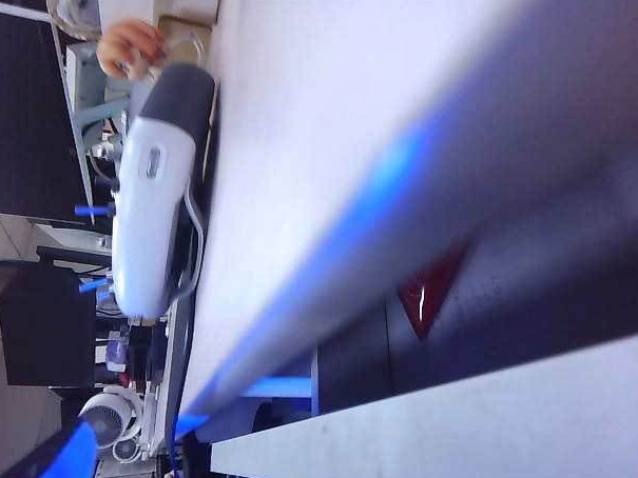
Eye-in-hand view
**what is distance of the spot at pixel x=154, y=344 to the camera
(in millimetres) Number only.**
1397

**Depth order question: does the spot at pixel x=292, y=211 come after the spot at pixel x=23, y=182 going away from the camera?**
no

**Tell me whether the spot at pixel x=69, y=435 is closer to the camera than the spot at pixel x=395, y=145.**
no

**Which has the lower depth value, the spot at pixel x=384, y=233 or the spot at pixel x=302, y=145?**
spot at pixel x=384, y=233

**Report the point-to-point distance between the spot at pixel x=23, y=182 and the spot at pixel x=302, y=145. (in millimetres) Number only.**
891

